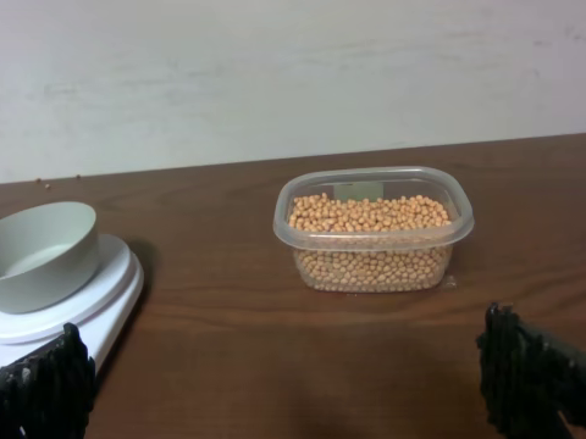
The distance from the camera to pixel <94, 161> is 64 centimeters.
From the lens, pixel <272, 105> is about 58 centimeters away.
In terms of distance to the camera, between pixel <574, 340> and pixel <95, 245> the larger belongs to pixel <95, 245>.
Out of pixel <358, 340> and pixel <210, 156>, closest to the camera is pixel <358, 340>.
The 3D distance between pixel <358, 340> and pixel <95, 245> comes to 24 centimeters.
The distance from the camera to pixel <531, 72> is 54 centimeters.
